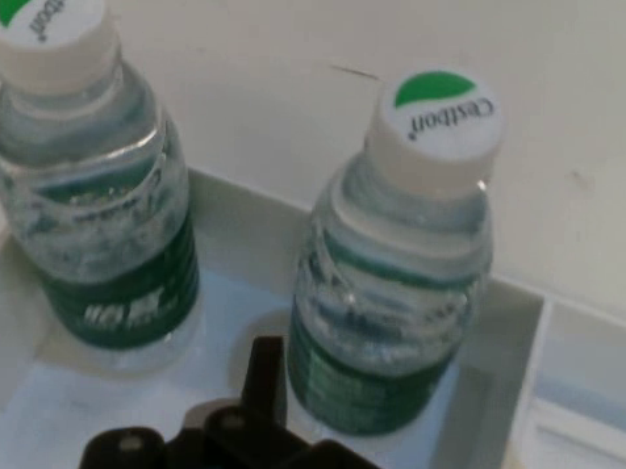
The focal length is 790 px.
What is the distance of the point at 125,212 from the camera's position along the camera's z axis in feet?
0.803

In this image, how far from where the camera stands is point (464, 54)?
46.1 cm

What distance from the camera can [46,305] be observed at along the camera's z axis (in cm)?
34.0

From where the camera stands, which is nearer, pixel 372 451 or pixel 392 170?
pixel 392 170

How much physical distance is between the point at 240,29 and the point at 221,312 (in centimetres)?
18.3

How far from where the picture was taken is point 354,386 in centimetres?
26.2

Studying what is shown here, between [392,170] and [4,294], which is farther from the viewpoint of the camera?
[4,294]

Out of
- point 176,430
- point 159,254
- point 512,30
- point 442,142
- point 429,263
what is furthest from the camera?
point 512,30

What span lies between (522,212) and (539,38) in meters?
0.125

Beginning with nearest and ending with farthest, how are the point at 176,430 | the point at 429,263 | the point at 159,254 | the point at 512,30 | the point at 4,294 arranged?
1. the point at 429,263
2. the point at 159,254
3. the point at 4,294
4. the point at 176,430
5. the point at 512,30

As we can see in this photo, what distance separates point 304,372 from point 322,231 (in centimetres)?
7.3

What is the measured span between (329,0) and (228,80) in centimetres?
8.7

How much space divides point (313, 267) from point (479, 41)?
28.1cm

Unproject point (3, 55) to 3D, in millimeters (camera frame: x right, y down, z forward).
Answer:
(-77, -45, 198)

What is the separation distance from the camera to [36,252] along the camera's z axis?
26.1 cm

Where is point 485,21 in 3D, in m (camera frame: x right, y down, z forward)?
(0.103, -0.127, 0.475)

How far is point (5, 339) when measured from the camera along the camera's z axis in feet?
1.039

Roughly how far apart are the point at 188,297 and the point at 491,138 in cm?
16.5

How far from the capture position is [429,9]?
478mm

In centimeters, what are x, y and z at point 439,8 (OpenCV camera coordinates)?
(7.6, -13.7, 47.8)

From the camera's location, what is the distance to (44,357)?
34.8cm

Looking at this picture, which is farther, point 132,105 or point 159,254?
point 159,254

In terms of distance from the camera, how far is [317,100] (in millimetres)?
437
